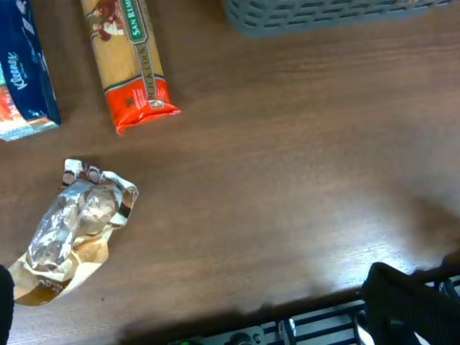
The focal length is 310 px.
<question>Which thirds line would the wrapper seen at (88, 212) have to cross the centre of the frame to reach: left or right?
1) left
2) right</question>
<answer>2</answer>
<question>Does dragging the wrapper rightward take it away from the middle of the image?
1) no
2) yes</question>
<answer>1</answer>
